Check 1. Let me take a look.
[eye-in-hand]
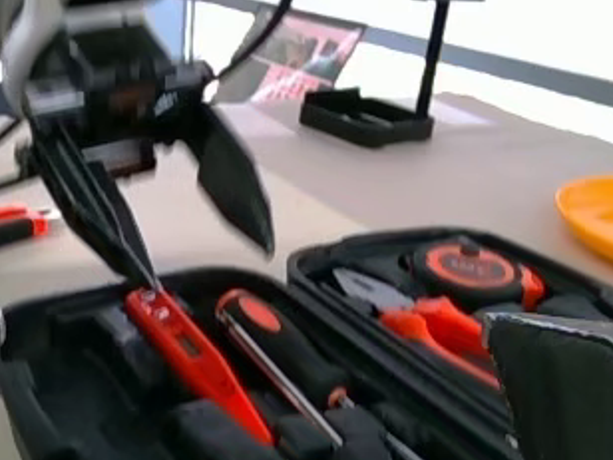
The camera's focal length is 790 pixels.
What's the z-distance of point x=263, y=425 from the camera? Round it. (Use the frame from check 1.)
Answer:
About 27 centimeters.
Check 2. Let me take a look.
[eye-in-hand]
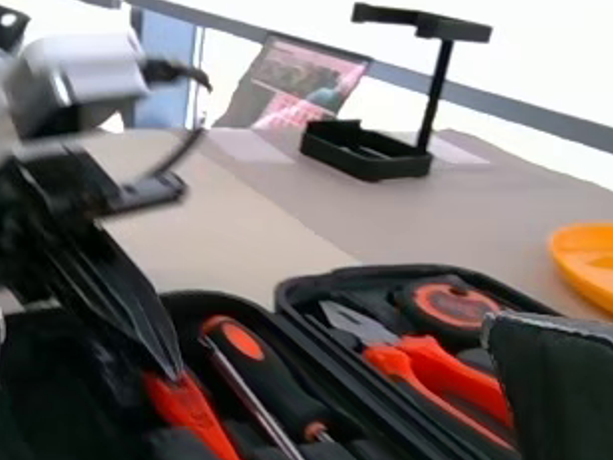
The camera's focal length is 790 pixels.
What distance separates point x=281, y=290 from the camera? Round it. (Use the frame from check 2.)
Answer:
About 40 centimeters.
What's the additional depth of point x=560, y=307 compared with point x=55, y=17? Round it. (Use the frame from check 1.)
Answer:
About 10 centimeters.
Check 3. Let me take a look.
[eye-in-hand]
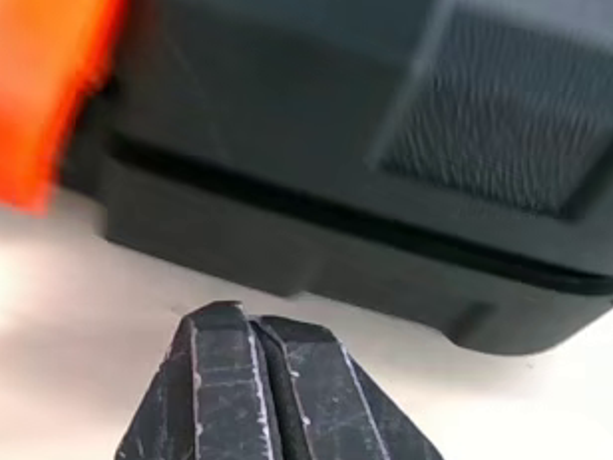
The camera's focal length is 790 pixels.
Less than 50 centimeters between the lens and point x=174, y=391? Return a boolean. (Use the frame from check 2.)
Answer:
True
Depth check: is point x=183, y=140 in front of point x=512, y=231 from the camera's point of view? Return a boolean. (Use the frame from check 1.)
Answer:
True
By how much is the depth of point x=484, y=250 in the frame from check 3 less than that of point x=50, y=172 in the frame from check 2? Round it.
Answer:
16 centimeters.
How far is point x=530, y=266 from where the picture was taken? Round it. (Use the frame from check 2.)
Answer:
About 58 centimeters.
